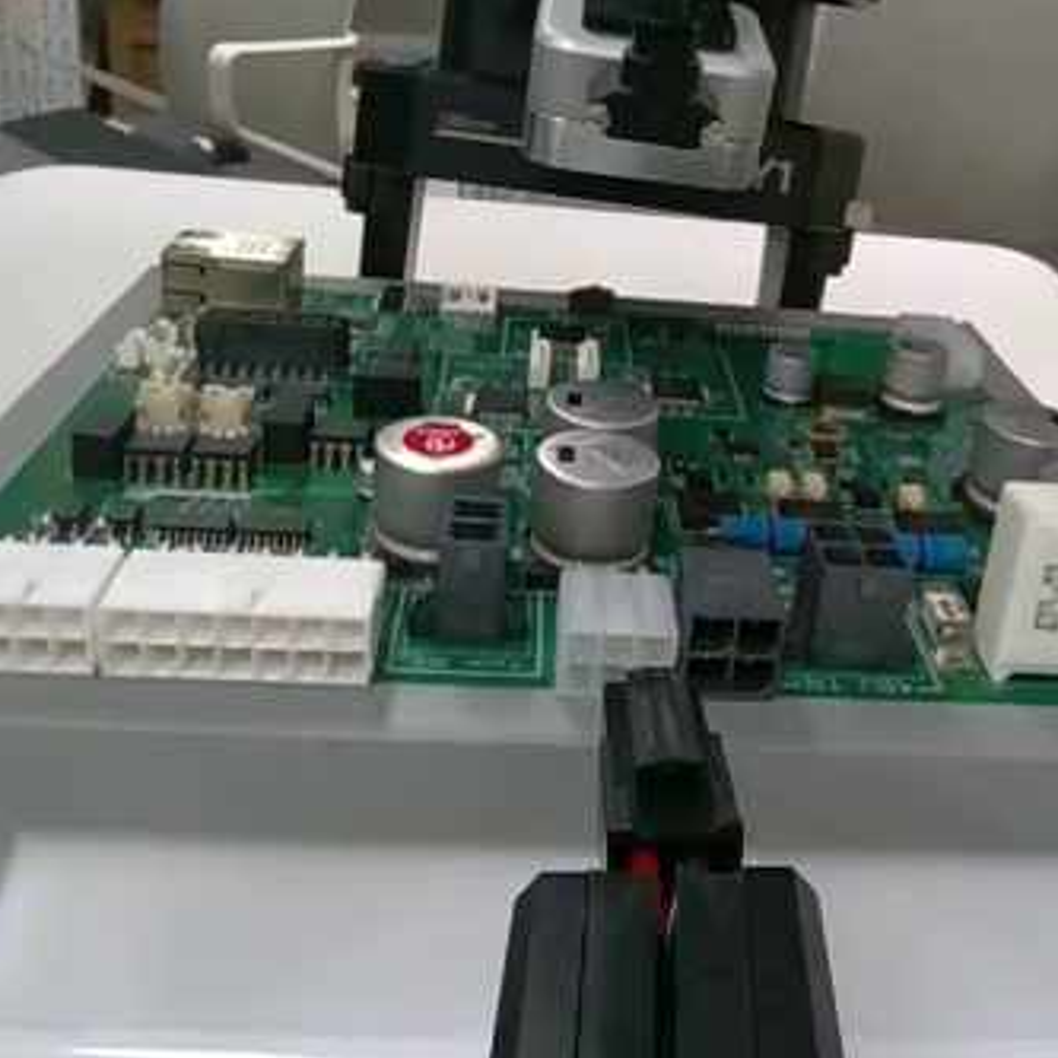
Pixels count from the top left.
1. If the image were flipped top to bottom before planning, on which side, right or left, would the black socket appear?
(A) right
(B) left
(A)
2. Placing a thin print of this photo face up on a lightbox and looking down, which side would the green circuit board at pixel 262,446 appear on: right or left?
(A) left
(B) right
(A)
